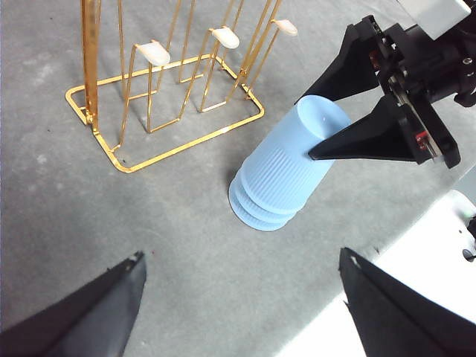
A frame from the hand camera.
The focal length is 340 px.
Query: Would a move to the left bring the gripper in line with the blue cup?
Result: no
Query: How far is the blue cup beyond where the jaws currently end, along the gripper axis, in centimetres?
Result: 20.1 cm
